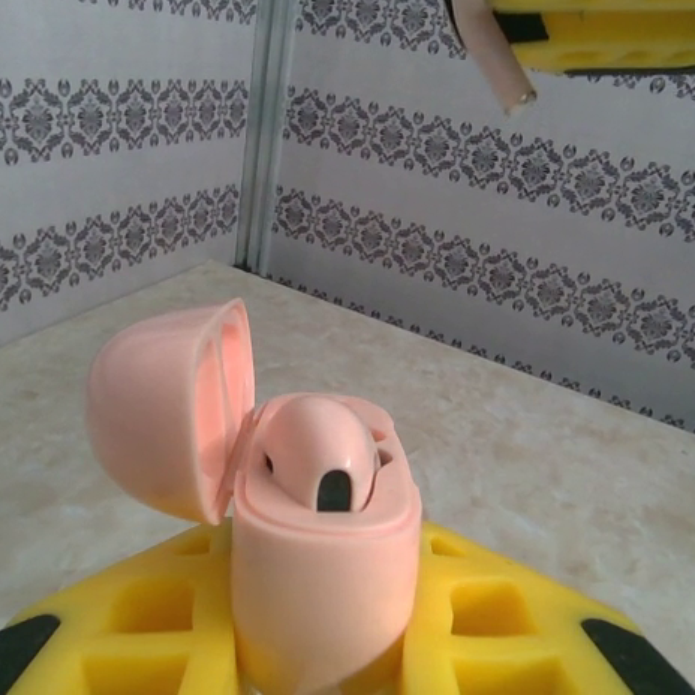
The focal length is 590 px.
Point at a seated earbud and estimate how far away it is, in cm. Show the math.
Location: (318, 447)
Edge pixels: (262, 434), (374, 471)
Size in the image = √((374 − 262)² + (471 − 434)²) = 118 px
Real size ≈ 1.3 cm
Depth = focal length × real size / size in the image = 590 × 1.3 / 118 = 6.5 cm
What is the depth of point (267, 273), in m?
0.888
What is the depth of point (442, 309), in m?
0.778
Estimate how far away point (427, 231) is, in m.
0.751
